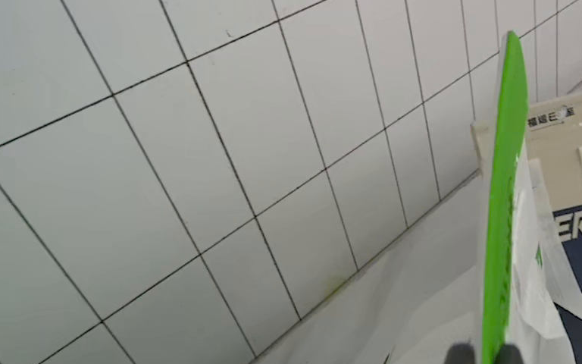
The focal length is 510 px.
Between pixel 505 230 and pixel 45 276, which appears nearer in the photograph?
pixel 505 230

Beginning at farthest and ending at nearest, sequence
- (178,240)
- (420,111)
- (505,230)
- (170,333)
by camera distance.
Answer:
(420,111) → (170,333) → (178,240) → (505,230)

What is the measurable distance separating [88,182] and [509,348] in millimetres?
391

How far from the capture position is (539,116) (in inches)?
12.85

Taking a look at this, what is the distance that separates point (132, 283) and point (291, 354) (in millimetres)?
167

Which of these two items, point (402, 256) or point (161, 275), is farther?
point (402, 256)

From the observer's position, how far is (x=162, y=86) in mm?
432

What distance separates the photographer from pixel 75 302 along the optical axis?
1.573 feet

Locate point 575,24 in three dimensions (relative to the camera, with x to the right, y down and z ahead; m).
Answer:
(0.418, -0.215, 0.669)

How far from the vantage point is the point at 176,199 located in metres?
0.480

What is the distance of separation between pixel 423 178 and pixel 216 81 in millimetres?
291

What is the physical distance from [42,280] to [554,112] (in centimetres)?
37.8

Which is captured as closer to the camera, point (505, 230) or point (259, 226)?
point (505, 230)

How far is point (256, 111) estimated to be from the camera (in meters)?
0.479

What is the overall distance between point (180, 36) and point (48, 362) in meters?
0.245

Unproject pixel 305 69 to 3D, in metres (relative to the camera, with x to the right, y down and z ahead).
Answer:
(0.014, -0.096, 0.484)

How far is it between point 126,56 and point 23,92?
59 millimetres

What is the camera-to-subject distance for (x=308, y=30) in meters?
0.466

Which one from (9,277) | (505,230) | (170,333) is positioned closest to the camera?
(505,230)

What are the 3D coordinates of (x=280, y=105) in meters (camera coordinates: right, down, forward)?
(-0.007, -0.065, 0.487)

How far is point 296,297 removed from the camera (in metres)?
0.600

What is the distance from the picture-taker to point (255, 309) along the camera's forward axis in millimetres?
578

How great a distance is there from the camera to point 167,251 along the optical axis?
498 mm
